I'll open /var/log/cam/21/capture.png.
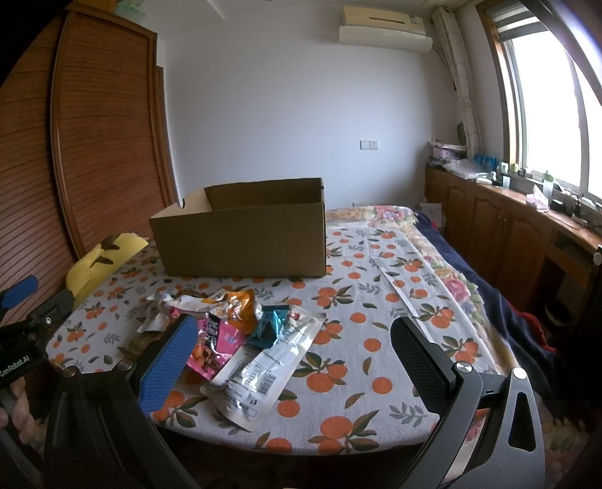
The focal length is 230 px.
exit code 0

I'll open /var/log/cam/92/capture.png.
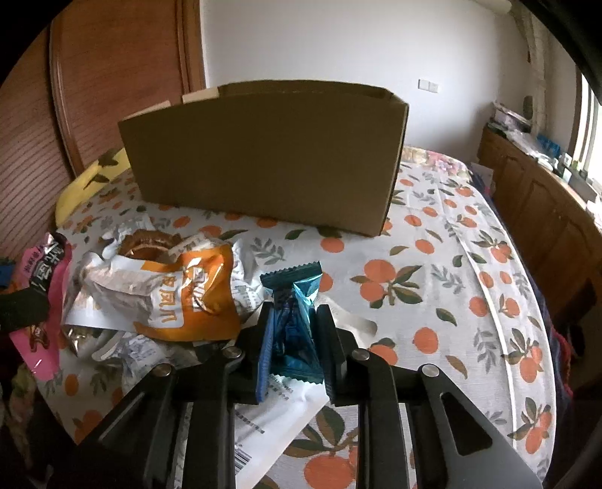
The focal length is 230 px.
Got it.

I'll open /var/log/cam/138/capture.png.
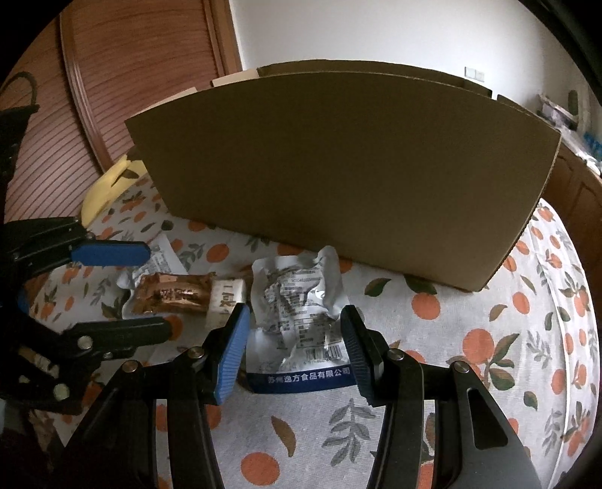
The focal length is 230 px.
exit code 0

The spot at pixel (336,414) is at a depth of 96 millimeters.
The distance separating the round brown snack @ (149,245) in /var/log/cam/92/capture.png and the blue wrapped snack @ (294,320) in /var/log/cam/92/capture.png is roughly 151 millimeters.
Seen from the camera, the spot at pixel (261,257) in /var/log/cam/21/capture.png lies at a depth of 365 millimeters.
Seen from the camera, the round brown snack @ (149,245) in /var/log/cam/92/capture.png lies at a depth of 178 millimeters.
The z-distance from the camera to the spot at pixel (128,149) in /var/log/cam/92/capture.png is 208 millimeters.
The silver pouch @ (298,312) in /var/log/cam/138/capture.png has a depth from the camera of 121 millimeters.
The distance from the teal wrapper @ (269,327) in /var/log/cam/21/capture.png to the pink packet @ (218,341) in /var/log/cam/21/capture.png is 59 millimeters.
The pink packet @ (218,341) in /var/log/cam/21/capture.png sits 228 millimeters from the camera.
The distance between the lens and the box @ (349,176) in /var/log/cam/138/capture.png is 111 millimeters.
